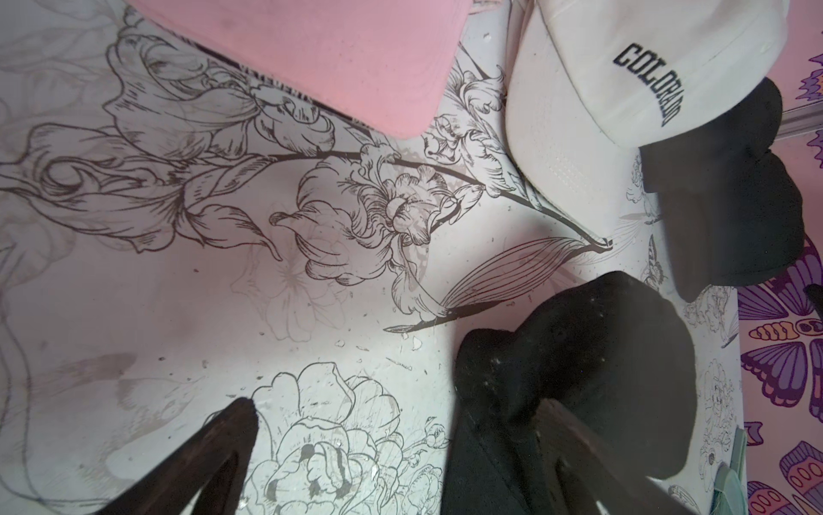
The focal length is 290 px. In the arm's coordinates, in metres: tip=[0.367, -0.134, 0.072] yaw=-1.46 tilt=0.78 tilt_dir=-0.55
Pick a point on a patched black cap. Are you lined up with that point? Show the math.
Patched black cap: at (601, 351)
Going straight down, the gripper lands at: (335, 370)
Offset right in the image ≈ 0.116 m
Offset up in the image ≈ 0.009 m
Image right, in the arm's axes = (cos(yaw), sin(yaw)) = (cos(-1.46), sin(-1.46)) = (0.111, -0.994)
Image up, in the arm's axes = (-sin(yaw), cos(yaw)) = (0.994, 0.111)
Move = offset right × image right + offset up × image up = 0.116 × (0.111, -0.994) + 0.009 × (0.994, 0.111) = (0.022, -0.114) m
New position = tip + move = (0.367, -0.134) + (0.022, -0.114) = (0.389, -0.248) m
Length of the move = √(0.022² + (-0.114)²) = 0.116 m
Lined up (within 0.02 m)? 0.116 ≥ 0.02, so no
